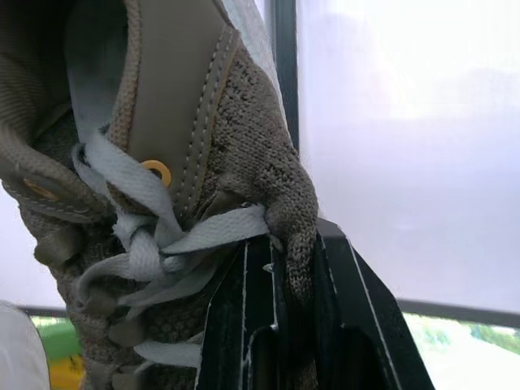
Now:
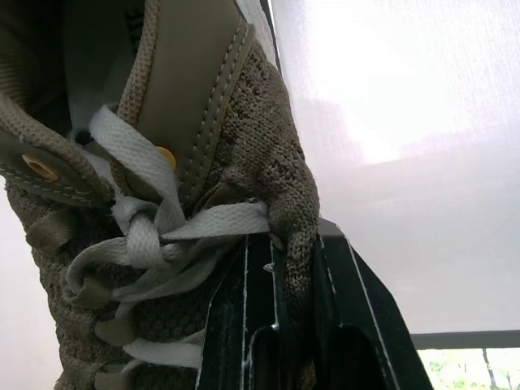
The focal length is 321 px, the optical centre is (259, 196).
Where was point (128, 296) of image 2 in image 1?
on the gripper
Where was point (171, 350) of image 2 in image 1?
moved
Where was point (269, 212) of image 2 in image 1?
moved
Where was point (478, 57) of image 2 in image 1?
[495, 47]
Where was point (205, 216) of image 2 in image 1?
moved
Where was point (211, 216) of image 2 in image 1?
moved
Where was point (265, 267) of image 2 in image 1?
on the gripper
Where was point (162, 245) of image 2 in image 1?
moved
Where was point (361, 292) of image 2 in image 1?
on the gripper
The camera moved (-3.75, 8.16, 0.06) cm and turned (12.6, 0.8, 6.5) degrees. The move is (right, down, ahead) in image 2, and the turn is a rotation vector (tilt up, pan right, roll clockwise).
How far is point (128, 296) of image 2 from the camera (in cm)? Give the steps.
In image 1: it moves with the camera, so can't triangulate
Depth by eye ≈ 8.0 cm
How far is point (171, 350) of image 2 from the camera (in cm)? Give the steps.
In image 1: it moved, so can't triangulate
Depth by eye ≈ 8.5 cm
